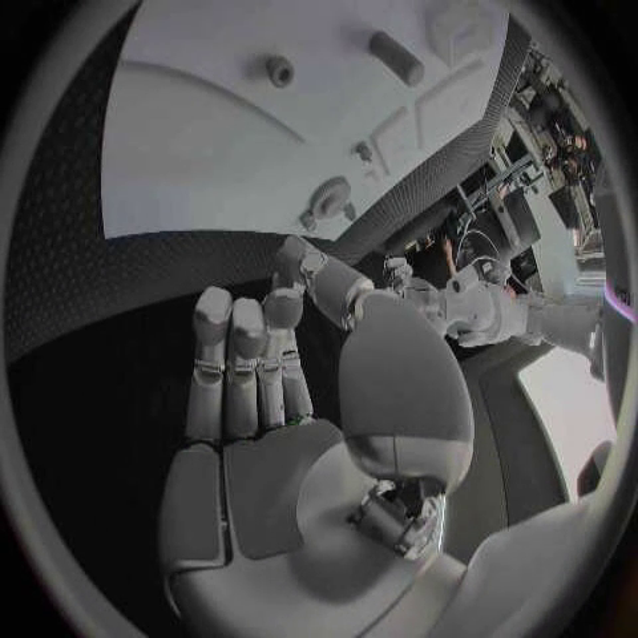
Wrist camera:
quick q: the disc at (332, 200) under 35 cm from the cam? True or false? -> true
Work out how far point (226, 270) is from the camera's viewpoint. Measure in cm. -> The depth is 25.9 cm.
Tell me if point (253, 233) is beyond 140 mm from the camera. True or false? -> true
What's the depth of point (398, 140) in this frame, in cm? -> The depth is 16.7 cm.
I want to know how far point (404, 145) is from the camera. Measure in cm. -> The depth is 18.2 cm.
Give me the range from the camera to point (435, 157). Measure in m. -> Estimated at 0.251 m.
